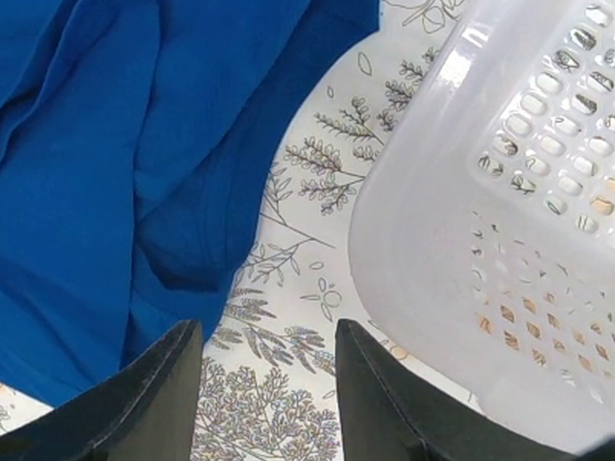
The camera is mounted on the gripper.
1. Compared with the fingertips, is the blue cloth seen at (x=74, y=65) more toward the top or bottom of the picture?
Top
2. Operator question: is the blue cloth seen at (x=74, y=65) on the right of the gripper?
No
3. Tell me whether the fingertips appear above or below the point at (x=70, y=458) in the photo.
Above
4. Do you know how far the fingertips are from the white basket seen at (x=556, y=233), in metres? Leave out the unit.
0.161
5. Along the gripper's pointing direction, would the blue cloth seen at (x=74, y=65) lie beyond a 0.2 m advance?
No
